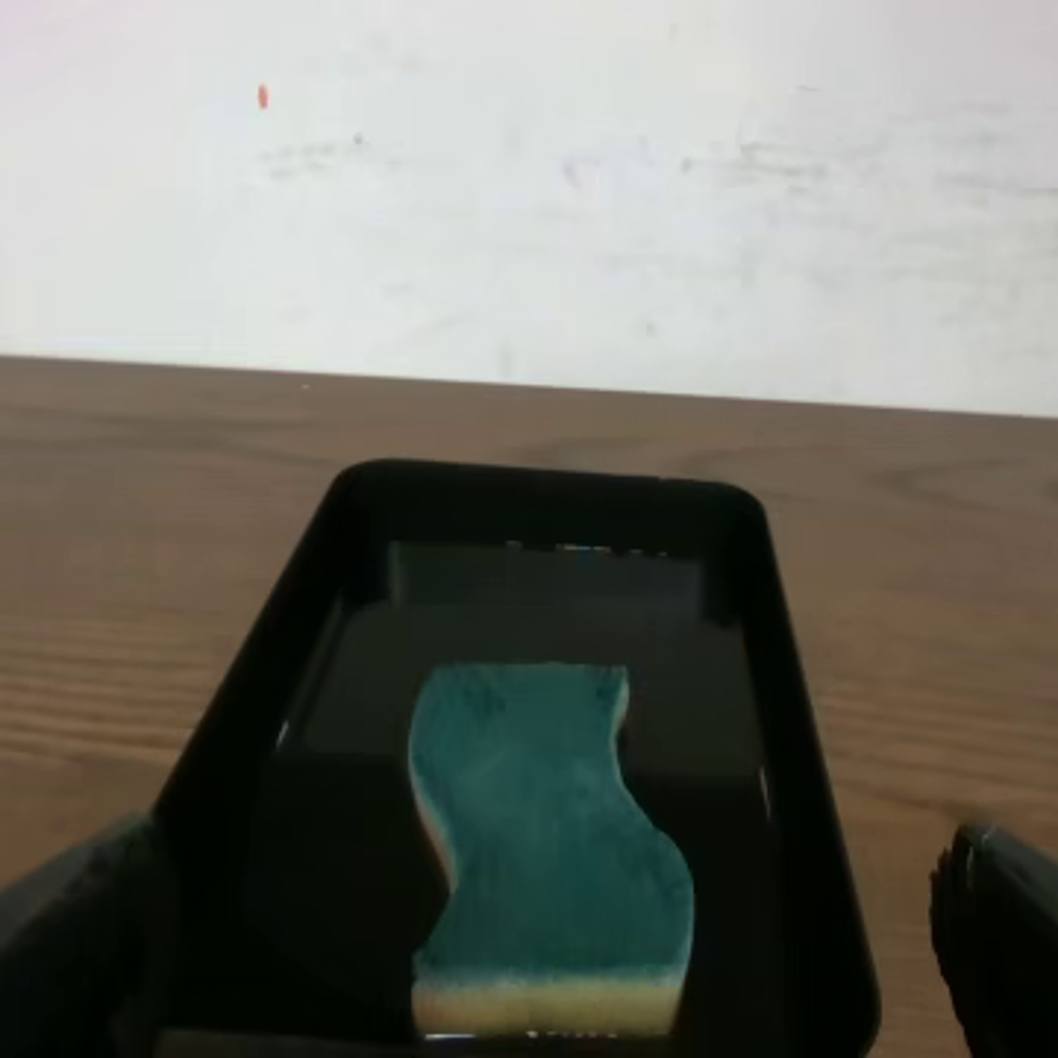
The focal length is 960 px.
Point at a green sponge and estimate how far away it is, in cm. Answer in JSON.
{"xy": [556, 953], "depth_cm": 24.0}
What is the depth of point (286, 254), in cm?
57.6
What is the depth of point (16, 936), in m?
0.068
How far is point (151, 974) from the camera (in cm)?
9.0
